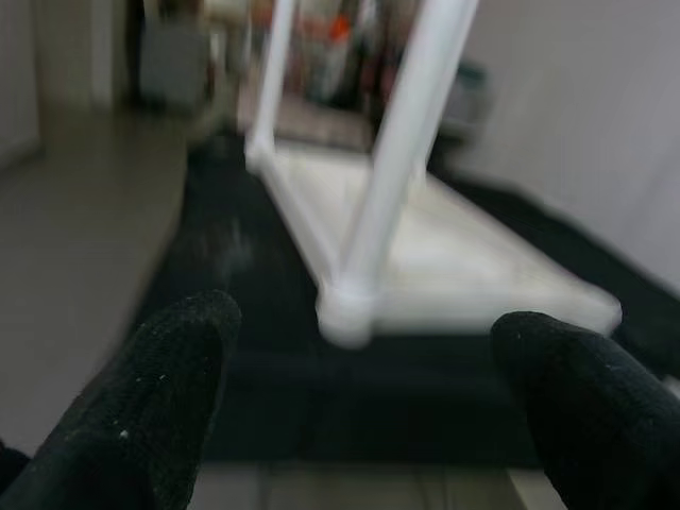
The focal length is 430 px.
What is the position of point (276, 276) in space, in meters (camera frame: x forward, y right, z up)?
(0.462, -0.073, -0.024)

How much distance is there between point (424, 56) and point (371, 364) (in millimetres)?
245

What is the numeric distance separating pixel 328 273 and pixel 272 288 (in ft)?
0.191

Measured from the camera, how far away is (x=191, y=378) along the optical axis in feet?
0.235

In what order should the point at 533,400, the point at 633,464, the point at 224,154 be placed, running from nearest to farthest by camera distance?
the point at 633,464 < the point at 533,400 < the point at 224,154

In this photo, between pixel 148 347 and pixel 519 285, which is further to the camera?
pixel 519 285

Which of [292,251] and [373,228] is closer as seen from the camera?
[373,228]

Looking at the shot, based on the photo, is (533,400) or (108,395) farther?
(533,400)

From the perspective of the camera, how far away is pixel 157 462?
0.062 m

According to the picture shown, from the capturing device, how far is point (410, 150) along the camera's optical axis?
0.359m

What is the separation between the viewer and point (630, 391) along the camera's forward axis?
0.216ft

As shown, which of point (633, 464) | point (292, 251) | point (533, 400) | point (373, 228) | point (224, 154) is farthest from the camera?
point (224, 154)

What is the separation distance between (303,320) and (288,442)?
0.104 metres

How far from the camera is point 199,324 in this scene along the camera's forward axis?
0.079 metres

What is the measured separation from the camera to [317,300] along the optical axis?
0.442 meters

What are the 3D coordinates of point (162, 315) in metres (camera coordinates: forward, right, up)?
(0.082, -0.034, -0.011)

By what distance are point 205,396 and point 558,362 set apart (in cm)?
6.2

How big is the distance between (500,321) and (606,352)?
0.032 m

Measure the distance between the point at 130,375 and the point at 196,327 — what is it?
0.014 meters

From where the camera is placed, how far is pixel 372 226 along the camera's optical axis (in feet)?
1.300

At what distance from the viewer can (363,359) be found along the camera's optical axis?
0.376 metres

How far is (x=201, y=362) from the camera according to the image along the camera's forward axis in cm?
7.5

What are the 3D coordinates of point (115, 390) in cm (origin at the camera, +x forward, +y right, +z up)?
(6.3, -3.3, -2.0)
